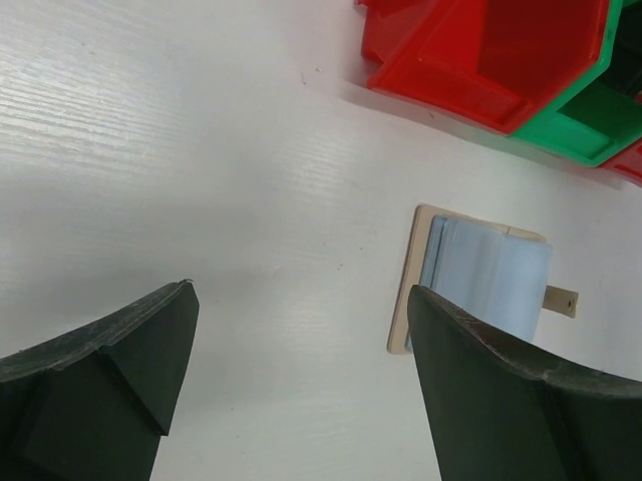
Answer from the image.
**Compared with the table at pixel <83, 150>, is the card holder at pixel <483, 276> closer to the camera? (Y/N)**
N.

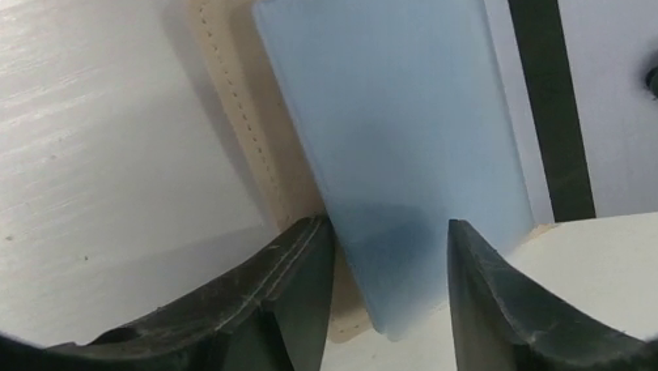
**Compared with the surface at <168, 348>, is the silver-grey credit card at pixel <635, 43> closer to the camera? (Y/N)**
N.

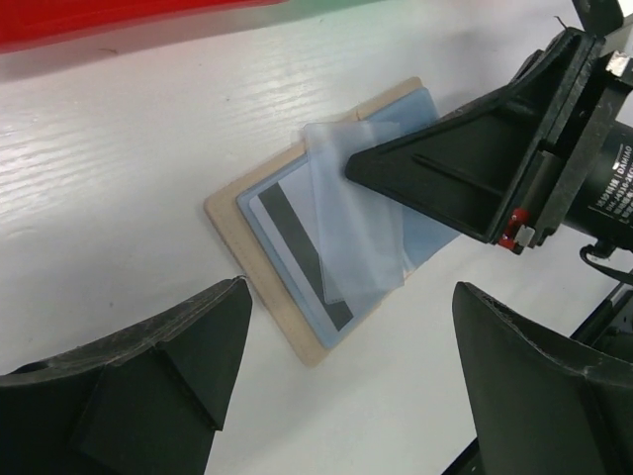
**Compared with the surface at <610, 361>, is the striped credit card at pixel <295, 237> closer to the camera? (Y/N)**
N.

